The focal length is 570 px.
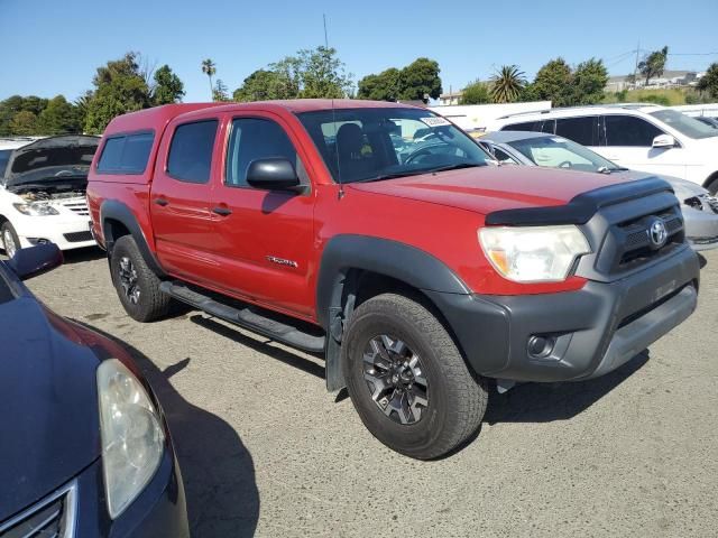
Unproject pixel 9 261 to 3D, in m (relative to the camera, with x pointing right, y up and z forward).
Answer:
(-1.75, 0.04, 2.83)

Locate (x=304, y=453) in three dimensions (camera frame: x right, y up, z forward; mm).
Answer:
(-296, -1006, 3082)

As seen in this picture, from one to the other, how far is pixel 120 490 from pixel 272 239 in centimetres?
201

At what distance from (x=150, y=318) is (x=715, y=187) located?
7.14m

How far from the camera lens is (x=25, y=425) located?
5.46 ft

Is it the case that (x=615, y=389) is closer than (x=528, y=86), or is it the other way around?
(x=615, y=389)

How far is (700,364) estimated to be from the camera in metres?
3.88

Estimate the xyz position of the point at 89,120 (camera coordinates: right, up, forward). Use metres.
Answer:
(-21.55, 11.87, 45.19)

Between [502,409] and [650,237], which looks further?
[502,409]

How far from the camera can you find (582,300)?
2.42 metres

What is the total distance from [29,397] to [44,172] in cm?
823

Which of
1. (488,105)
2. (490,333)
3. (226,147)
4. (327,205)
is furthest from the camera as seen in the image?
(488,105)

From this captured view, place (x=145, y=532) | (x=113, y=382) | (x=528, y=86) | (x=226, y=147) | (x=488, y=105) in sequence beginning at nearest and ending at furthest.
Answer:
1. (x=145, y=532)
2. (x=113, y=382)
3. (x=226, y=147)
4. (x=488, y=105)
5. (x=528, y=86)

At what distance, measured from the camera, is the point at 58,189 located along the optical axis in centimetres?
827

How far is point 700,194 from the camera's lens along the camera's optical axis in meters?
6.00

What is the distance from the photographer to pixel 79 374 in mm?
1949

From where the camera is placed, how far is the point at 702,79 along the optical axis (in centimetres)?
4875

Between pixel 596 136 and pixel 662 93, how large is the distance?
4961 cm

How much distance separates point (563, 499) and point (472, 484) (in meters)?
0.41

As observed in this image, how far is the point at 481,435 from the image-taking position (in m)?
3.16

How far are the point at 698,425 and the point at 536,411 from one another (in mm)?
850

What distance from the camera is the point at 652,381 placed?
367cm
